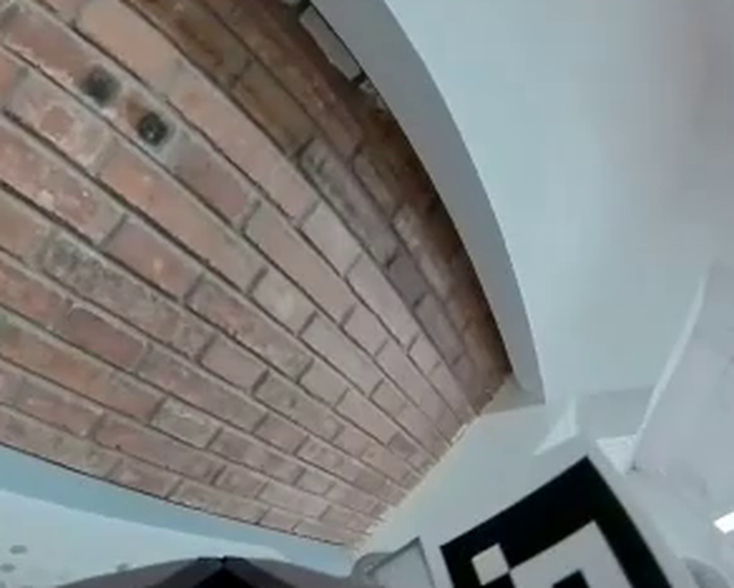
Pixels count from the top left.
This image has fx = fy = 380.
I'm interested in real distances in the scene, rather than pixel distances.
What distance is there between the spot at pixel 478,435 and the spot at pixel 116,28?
1177 millimeters.
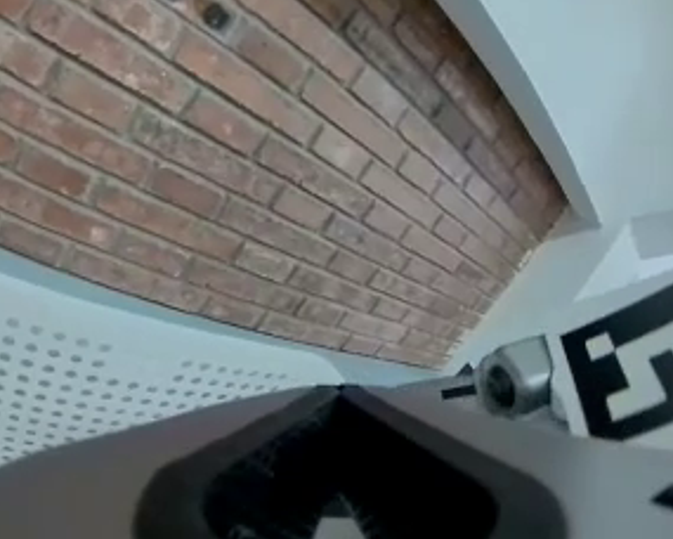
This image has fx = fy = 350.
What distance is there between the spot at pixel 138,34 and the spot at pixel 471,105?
595 millimeters.
